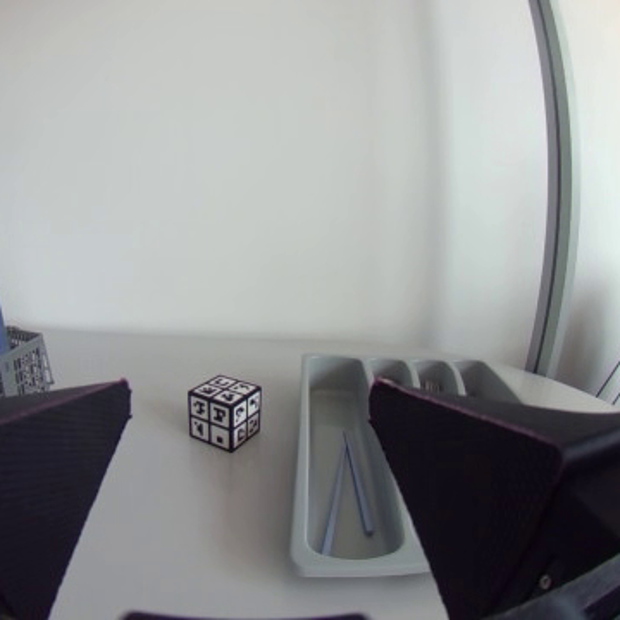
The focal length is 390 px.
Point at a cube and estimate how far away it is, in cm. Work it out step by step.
Location: (226, 398)
Edges: (188, 414), (259, 414)
Span in the image = 259 − 188 = 71 px
Actual span ≈ 8.0 cm
Distance = focal length × actual span / span in the image = 390 × 8.0 / 71 = 43.9 cm
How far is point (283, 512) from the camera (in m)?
0.309
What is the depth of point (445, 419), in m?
0.076
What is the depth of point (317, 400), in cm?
52.6
